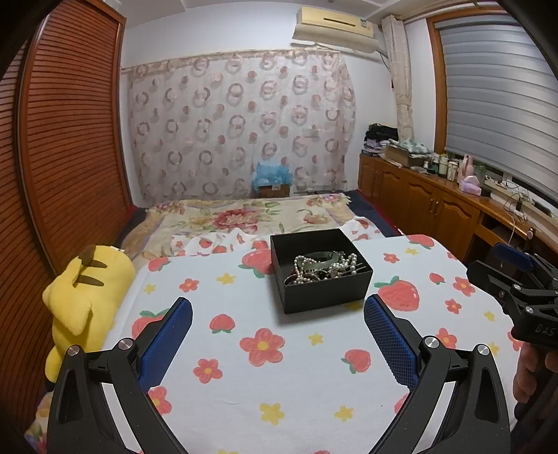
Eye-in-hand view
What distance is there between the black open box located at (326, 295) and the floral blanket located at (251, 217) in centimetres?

100

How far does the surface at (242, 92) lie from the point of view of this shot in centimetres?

168

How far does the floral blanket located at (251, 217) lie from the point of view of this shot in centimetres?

124

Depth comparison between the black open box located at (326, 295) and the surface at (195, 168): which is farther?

surface at (195, 168)

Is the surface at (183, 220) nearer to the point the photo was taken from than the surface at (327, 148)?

yep

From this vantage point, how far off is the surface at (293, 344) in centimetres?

25

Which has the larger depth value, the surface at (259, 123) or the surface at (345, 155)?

surface at (345, 155)

